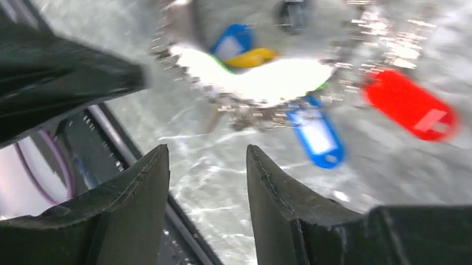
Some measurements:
1. If this photo were rotated a quarter turn clockwise, would the blue key near column 315, row 132 end up above or below the red key near column 417, row 110?
above
2. To bring the red key near column 417, row 110 horizontally closer to the blue key near column 315, row 132, is moving it leftward in the image the wrong way?
no
